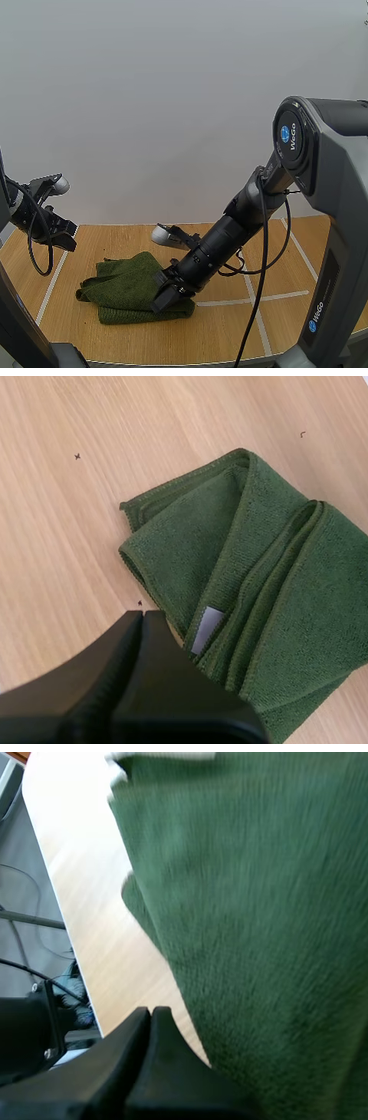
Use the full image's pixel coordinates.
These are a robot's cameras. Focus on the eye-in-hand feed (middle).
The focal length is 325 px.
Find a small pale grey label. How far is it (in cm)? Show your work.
Location: (207, 630)
Opposite edges: (196, 654), (216, 609)
Apparent size = √((216 - 196)² + (654 - 609)²) = 49 px
Physical size ≈ 3.3 cm
Depth = focal length · physical size / apparent size = 325 · 3.3 / 49 = 21.9 cm
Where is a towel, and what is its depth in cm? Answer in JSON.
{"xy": [298, 593], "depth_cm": 22.2}
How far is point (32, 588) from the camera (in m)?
0.216
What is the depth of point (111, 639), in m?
0.094
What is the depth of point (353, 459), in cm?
32.6
